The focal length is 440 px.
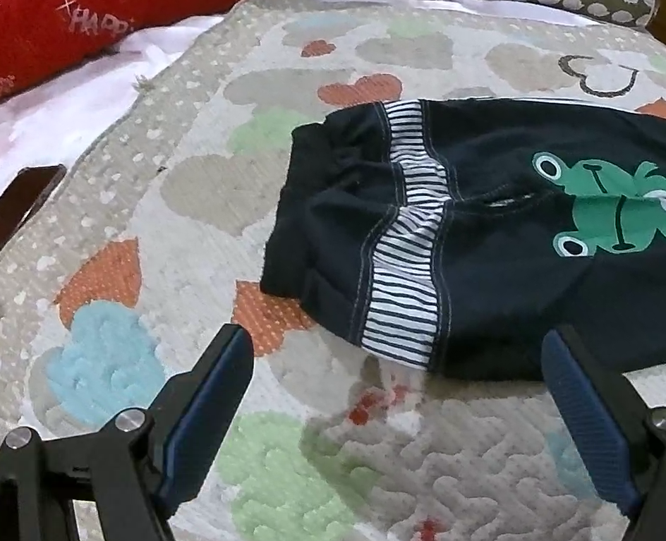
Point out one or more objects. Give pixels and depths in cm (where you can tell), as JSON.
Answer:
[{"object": "dark phone", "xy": [11, 214]}, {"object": "quilt", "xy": [332, 479], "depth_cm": 21.4}]

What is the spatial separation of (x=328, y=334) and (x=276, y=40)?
0.456 meters

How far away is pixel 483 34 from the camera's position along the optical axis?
518 millimetres

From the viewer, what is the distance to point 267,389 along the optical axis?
24.2 centimetres

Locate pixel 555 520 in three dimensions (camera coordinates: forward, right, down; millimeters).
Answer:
(183, 111, 141)

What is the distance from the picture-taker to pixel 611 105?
0.402m

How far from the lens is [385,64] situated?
0.473 metres

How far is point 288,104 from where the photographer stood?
0.435 metres

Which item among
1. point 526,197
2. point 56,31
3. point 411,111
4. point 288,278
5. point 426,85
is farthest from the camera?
point 56,31

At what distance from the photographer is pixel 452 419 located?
224mm

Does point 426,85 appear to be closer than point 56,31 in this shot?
Yes

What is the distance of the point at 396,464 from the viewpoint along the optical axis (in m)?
0.216

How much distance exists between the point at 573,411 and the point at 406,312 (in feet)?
0.505

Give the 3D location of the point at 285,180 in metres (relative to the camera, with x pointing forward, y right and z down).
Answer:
(0.355, -0.041, -0.074)

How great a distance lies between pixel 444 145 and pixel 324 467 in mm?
277

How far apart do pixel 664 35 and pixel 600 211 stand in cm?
281.4

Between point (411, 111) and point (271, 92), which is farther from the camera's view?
point (271, 92)

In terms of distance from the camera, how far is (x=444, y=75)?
456mm
